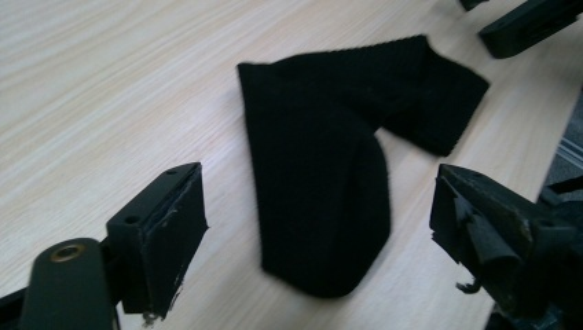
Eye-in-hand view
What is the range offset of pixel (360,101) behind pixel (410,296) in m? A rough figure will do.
About 0.04 metres.
